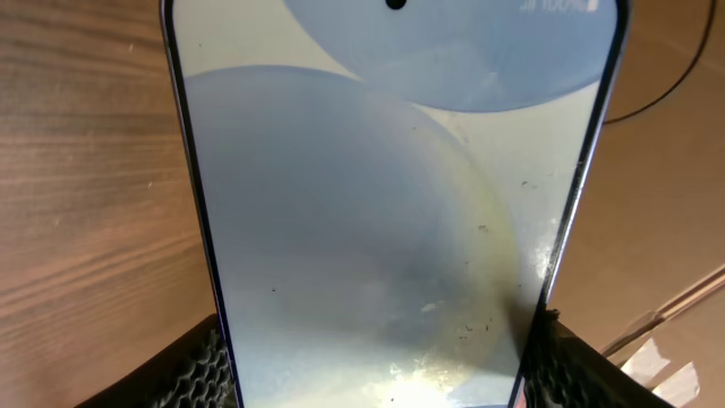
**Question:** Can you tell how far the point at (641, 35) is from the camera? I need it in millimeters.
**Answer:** Its depth is about 660 mm.

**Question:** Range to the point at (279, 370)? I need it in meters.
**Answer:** Around 0.09 m.

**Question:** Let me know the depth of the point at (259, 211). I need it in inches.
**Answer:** Its depth is about 3 in.

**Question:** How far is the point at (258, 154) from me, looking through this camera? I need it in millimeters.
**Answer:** Maybe 70 mm.

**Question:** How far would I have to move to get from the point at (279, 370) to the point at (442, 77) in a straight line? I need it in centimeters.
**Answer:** They're about 8 cm apart.

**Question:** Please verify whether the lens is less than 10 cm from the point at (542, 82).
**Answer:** Yes

